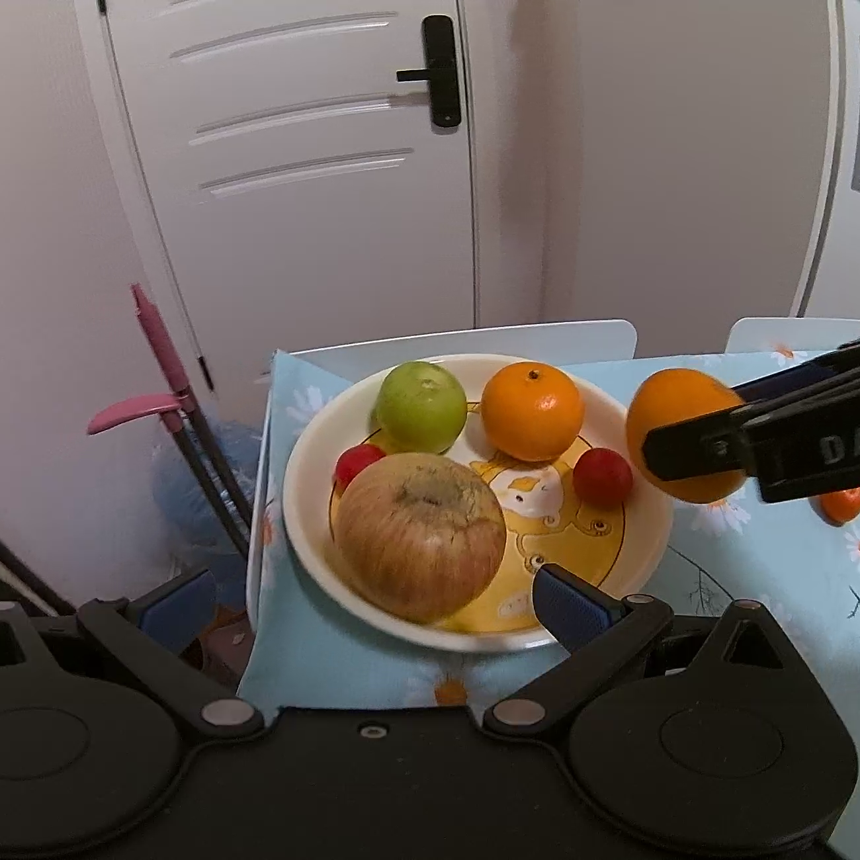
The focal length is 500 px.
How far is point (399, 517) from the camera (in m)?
0.184
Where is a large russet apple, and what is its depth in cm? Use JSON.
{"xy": [419, 530], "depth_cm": 18.0}
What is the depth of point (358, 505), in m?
0.195
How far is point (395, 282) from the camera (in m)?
1.211
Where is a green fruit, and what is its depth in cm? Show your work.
Location: (422, 407)
Endpoints: (378, 396), (465, 420)
Span in pixels = sqrt((465 - 378)**2 + (420 - 396)**2) = 90 px
True span ~ 5.1 cm
Depth = focal length * true span / span in pixels = 500 * 5.1 / 90 = 28.3 cm
